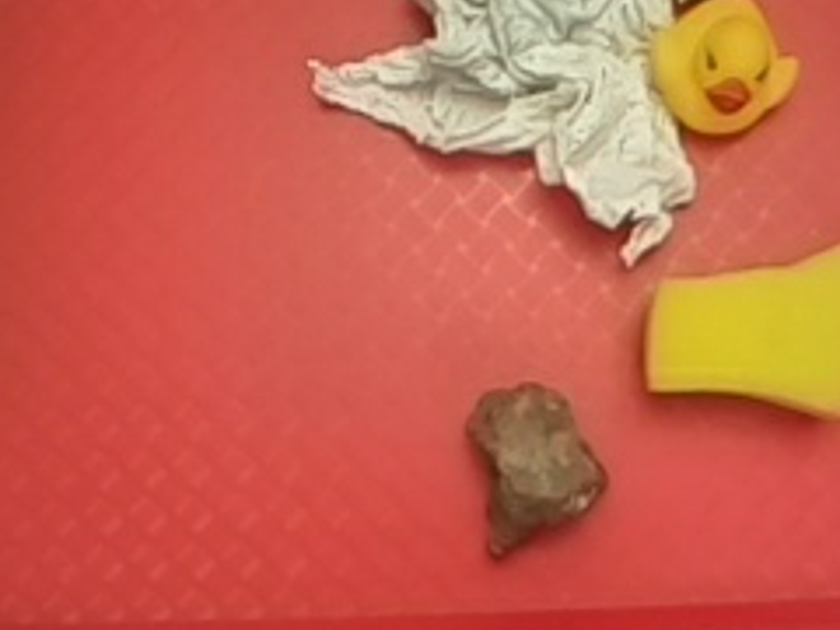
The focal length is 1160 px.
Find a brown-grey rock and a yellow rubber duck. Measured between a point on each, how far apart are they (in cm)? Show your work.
Brown-grey rock: at (533, 463), depth: about 28.3 cm
Yellow rubber duck: at (726, 68), depth: about 29.8 cm
Gap across the image: about 11.3 cm
Depth gap = 29.8 - 28.3 = 1.5 cm
Distance = sqrt(gap across the image^2 + depth gap^2) = sqrt(11.3^2 + 1.5^2) = 11.4 cm
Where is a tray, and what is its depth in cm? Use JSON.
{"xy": [113, 404], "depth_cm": 30.0}
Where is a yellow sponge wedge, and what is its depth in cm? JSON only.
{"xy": [771, 330], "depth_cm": 29.3}
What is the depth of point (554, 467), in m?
0.28
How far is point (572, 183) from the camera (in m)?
0.30
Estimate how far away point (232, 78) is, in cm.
30.8
